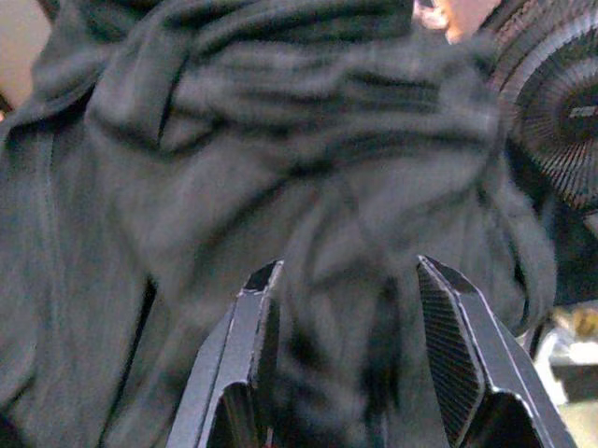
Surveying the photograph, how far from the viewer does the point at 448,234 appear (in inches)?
5.63

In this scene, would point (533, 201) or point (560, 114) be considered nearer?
point (533, 201)

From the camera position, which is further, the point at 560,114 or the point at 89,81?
the point at 560,114

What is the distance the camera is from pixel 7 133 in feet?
0.530

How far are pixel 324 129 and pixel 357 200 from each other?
2.8cm

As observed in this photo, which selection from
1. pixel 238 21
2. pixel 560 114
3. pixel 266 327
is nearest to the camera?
pixel 266 327

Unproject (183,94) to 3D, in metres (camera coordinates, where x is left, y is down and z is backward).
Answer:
(0.042, -0.047, -0.134)

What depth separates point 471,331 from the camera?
0.246ft

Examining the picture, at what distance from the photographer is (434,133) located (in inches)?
5.55

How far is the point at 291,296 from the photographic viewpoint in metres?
0.138

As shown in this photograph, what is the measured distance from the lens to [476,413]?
68 millimetres

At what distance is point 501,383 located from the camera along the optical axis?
65 millimetres

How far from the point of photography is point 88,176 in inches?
6.08

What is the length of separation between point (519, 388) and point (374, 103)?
0.099 m

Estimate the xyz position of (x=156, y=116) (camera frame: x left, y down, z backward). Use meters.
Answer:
(0.052, -0.039, -0.135)

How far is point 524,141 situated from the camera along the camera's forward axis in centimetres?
45.4

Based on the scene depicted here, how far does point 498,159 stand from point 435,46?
61 millimetres

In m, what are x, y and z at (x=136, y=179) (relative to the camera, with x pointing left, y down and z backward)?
(0.061, -0.017, -0.139)

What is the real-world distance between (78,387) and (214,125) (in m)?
0.118

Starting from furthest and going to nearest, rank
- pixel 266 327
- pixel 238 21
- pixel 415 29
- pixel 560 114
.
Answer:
pixel 560 114, pixel 415 29, pixel 238 21, pixel 266 327

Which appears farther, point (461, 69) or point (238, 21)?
point (461, 69)

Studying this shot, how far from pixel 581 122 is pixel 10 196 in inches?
21.31

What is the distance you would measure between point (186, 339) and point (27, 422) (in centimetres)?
7.2
